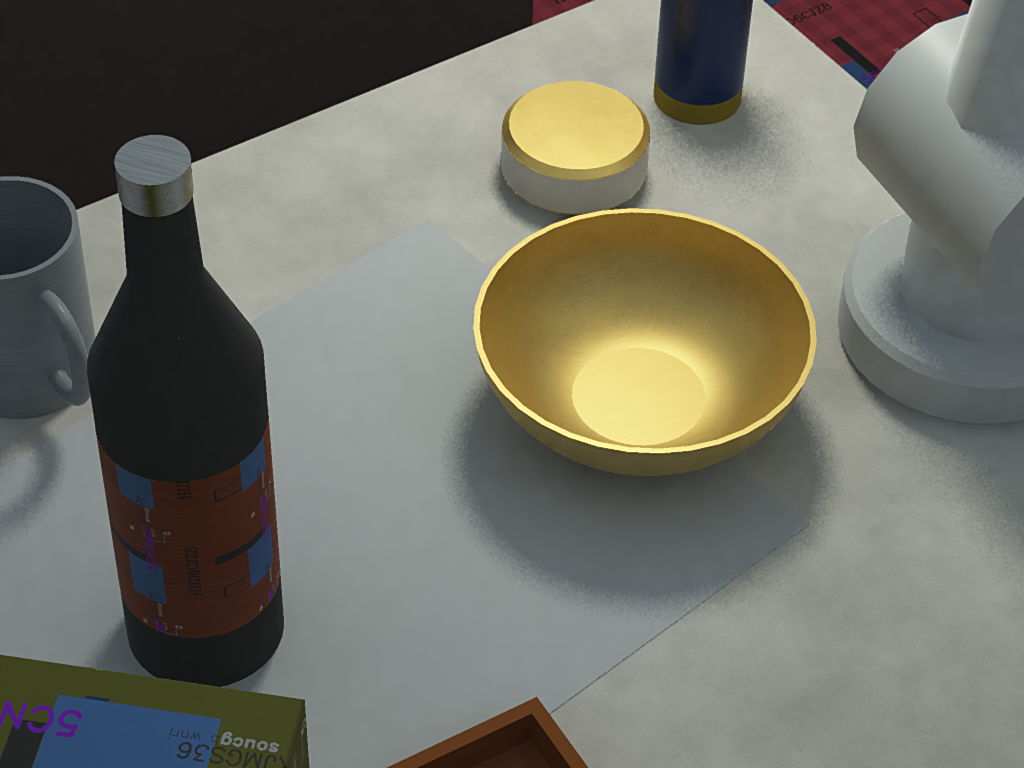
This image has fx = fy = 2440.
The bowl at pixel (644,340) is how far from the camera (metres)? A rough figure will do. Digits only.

1.3

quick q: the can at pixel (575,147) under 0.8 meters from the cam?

No

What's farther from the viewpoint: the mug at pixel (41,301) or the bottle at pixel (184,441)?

mug

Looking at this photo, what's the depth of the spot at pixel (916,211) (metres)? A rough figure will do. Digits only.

1.2

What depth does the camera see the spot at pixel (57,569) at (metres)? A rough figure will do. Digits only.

1.2

